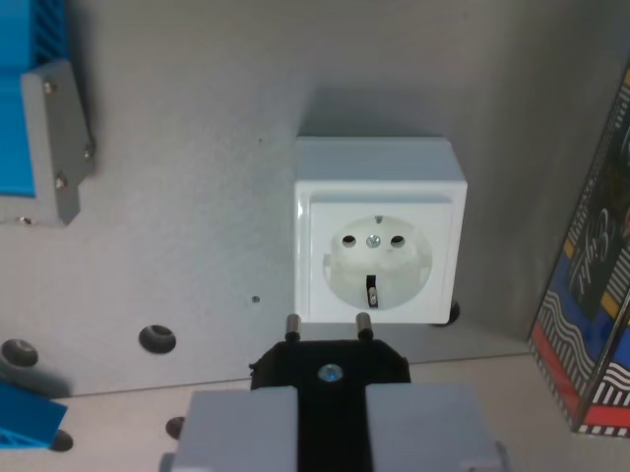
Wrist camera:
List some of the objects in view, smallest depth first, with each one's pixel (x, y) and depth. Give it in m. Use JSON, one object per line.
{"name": "blue plastic part", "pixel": [32, 34], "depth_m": 0.200}
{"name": "white power socket", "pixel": [378, 221], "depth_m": 0.214}
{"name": "colorful patterned box", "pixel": [580, 338], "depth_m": 0.247}
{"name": "blue plastic part", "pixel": [28, 420], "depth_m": 0.289}

